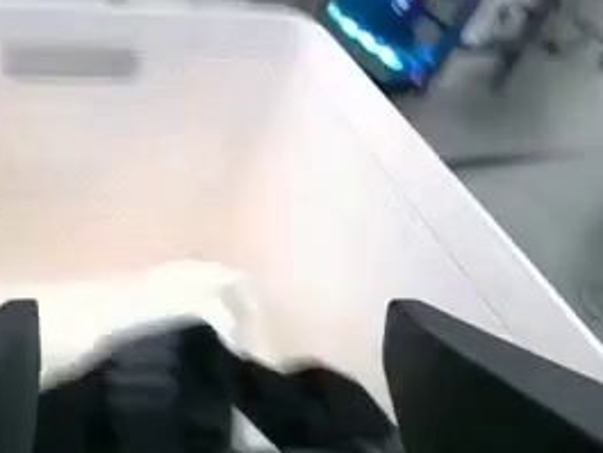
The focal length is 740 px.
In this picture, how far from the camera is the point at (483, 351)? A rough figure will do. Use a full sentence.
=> The picture puts the point at (483, 351) at a depth of 0.09 m.
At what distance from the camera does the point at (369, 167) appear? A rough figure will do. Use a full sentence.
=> From the viewpoint of this photo, the point at (369, 167) is 0.42 m away.
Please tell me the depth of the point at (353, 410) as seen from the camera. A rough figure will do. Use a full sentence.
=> The distance between the lens and the point at (353, 410) is 0.31 m.
